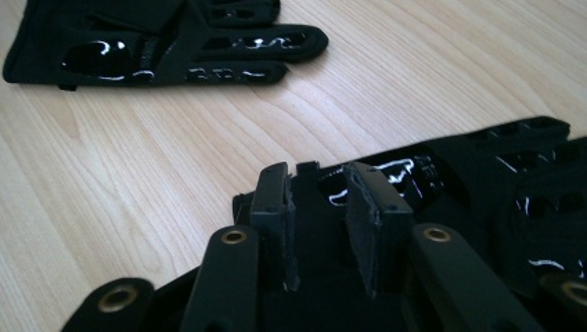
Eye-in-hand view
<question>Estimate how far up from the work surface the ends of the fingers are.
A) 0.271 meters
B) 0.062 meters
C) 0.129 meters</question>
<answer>B</answer>
